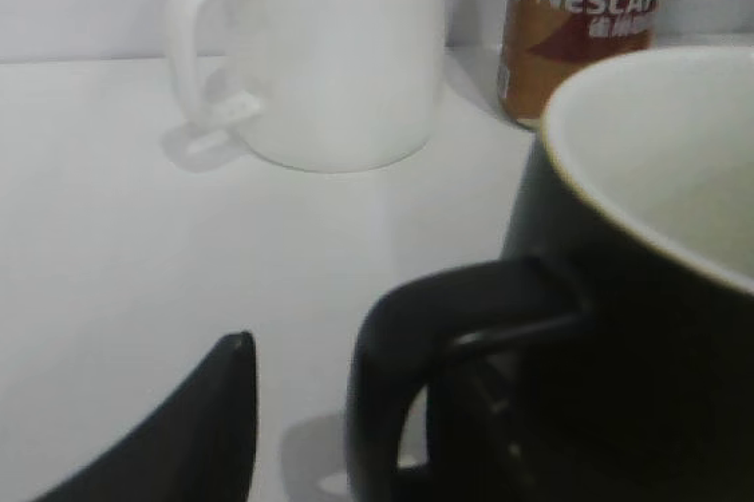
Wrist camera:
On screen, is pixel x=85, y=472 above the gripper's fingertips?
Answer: no
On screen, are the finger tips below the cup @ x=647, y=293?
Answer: yes
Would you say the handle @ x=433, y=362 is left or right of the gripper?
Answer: right
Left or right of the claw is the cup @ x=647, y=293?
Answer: right
